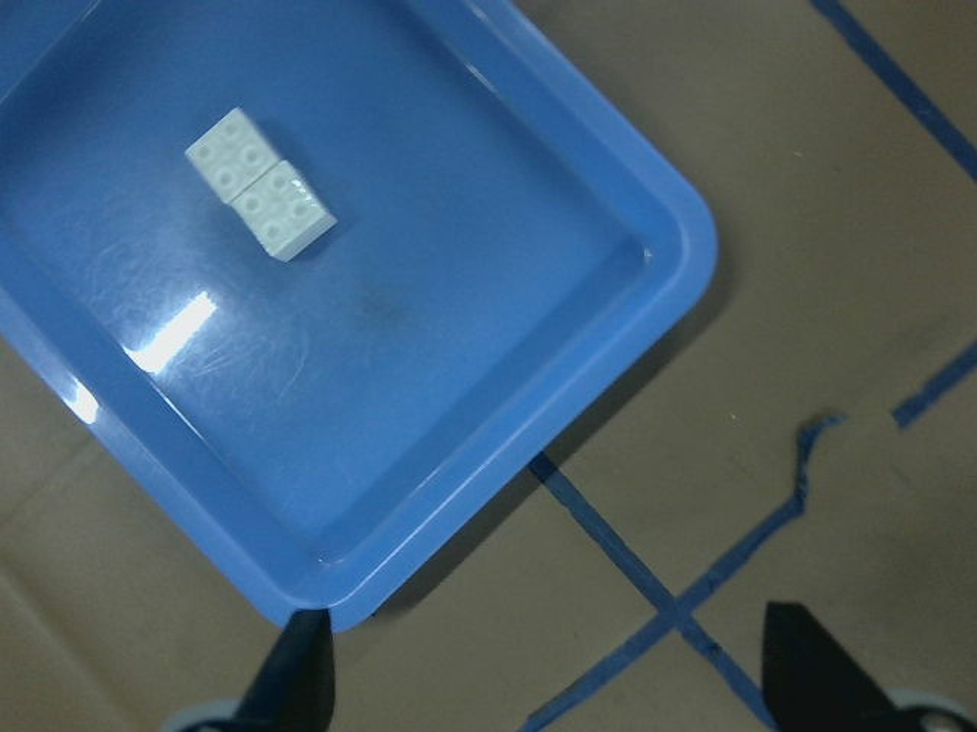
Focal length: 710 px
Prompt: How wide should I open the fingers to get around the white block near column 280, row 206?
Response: 33mm

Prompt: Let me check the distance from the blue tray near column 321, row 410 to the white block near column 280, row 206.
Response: 98mm

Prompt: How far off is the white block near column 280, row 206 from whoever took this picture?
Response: 326mm

